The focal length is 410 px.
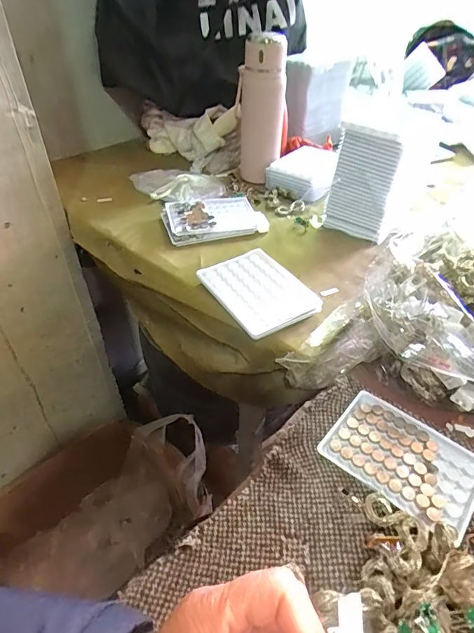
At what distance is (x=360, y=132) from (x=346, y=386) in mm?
358

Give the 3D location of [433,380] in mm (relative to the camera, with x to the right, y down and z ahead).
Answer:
(196, 63, 411)

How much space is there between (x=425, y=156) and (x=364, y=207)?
0.421m

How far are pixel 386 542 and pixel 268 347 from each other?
0.216 meters

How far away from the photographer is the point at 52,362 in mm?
779

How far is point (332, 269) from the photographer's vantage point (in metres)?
0.558

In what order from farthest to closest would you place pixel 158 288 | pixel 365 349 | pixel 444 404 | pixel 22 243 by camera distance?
pixel 22 243, pixel 158 288, pixel 365 349, pixel 444 404

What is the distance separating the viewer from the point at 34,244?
65.2cm

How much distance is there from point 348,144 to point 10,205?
1.622 feet

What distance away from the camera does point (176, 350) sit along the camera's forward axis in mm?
661

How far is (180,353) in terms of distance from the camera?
0.654 m

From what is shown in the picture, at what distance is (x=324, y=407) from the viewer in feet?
1.391

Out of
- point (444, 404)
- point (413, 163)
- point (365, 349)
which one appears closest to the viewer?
point (444, 404)

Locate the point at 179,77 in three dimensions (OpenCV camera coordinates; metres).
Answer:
(-0.120, -0.497, 0.861)

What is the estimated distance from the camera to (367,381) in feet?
1.520

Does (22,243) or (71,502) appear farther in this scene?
(71,502)

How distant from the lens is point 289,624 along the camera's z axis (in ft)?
0.578

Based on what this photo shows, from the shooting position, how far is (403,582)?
0.298 metres

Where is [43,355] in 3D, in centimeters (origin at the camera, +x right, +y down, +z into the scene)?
(-35.3, 7.1, 75.7)

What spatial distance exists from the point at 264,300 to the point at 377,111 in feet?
2.617

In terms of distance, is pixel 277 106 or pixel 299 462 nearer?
pixel 299 462

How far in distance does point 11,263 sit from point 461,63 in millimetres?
1360

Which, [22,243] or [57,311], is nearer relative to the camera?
[22,243]
